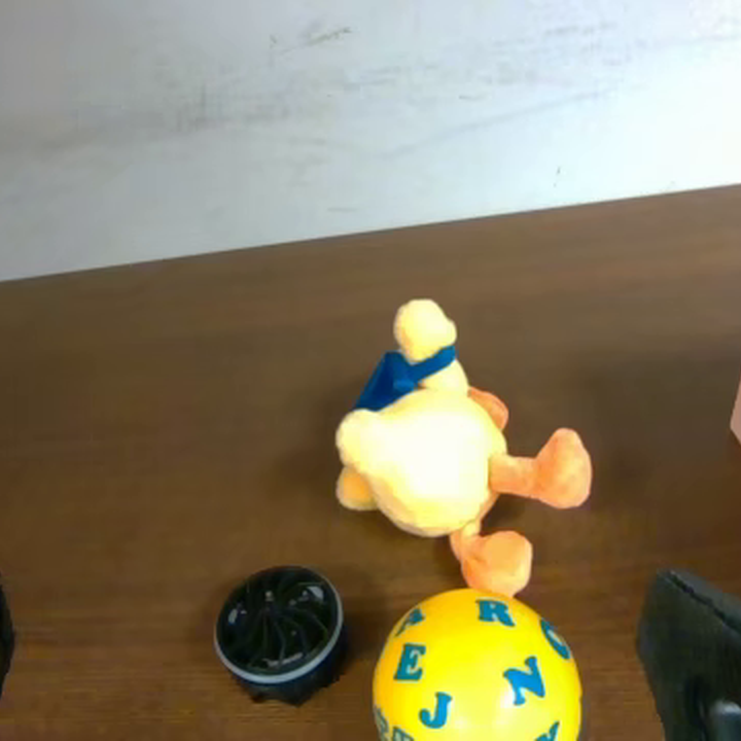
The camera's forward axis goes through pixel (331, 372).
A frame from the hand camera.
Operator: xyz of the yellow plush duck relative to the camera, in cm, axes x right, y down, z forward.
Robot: 4.3, 4.2, 28.6
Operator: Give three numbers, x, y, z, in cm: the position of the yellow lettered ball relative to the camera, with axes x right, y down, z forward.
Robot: 4.5, 9.4, 20.7
